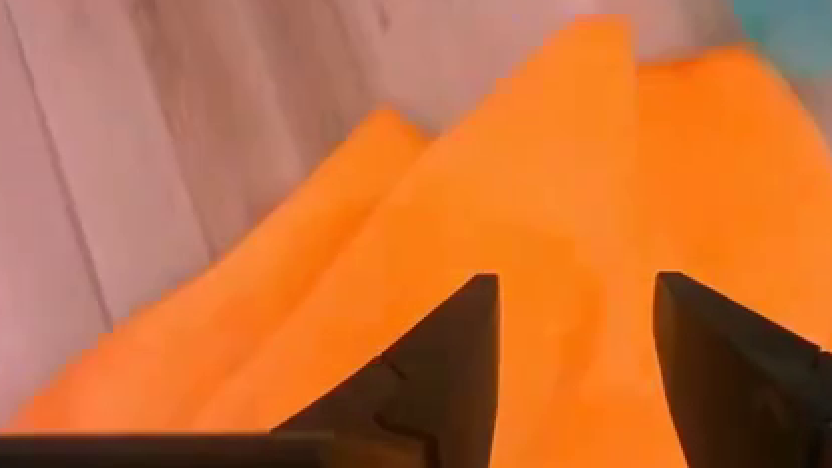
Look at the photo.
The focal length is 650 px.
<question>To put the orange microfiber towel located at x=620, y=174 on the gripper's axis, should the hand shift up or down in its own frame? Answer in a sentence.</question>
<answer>Go down.</answer>
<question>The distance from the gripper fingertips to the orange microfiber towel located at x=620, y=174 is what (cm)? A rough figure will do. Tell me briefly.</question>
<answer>14 centimetres in a straight line.</answer>
